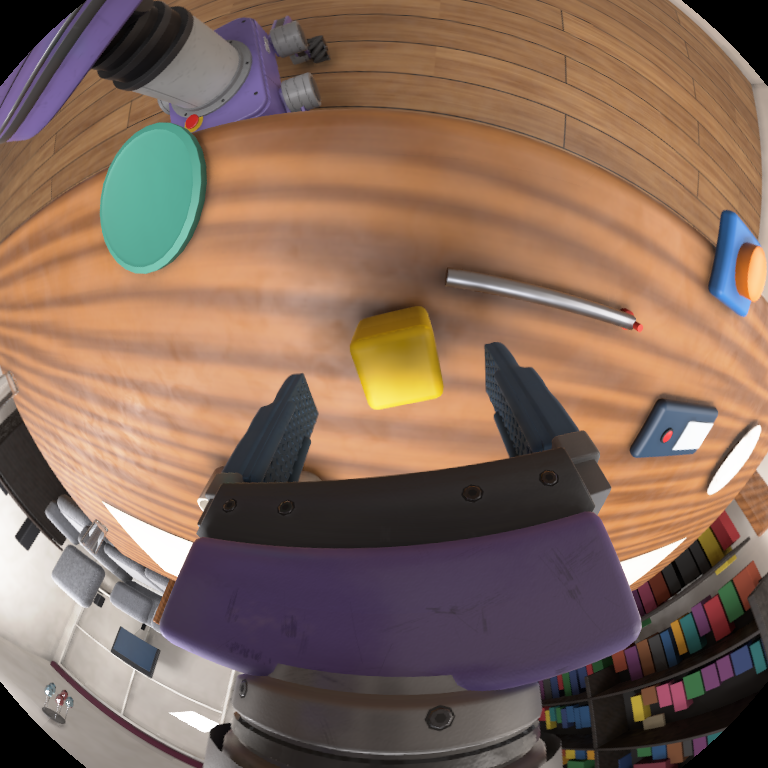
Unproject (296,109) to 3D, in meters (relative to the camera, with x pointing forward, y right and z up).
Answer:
(0.392, -0.179, 0.561)

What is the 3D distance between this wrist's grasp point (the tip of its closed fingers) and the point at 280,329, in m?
0.097

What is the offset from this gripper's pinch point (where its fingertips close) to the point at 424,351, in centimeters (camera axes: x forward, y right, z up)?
(-0.4, 1.5, 1.5)

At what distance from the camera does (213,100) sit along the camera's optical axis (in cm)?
29.2

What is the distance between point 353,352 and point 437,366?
4.6 centimetres

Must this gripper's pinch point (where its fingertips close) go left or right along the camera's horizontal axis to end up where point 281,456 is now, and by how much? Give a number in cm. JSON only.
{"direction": "left", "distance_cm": 4.9}

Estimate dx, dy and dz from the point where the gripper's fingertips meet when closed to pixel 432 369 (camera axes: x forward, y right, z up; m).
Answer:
(0.002, 0.020, 0.006)

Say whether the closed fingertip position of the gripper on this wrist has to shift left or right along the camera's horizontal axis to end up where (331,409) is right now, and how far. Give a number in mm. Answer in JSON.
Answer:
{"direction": "left", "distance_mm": 48}

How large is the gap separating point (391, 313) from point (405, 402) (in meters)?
0.056

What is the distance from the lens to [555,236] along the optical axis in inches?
5.95

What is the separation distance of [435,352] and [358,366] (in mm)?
42

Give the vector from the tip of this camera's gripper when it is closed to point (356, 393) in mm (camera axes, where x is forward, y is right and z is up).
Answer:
(66, -27, -9)

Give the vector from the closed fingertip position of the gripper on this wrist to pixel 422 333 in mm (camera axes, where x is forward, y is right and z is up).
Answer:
(-8, 13, 24)

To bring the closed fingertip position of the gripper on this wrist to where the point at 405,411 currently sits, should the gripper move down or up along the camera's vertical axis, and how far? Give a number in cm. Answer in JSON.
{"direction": "down", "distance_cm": 2.3}

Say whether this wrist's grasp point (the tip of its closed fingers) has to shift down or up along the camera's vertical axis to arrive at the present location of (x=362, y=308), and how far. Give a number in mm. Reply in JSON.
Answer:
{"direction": "up", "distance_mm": 47}

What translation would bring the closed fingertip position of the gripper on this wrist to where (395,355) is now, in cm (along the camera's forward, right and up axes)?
(-0.2, 0.0, 1.3)

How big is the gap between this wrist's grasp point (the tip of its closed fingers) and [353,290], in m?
0.069

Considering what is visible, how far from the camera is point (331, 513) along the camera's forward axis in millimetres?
60

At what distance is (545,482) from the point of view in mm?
54

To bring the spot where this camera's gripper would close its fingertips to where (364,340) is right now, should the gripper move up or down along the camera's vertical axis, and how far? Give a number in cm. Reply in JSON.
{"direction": "up", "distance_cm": 2.1}
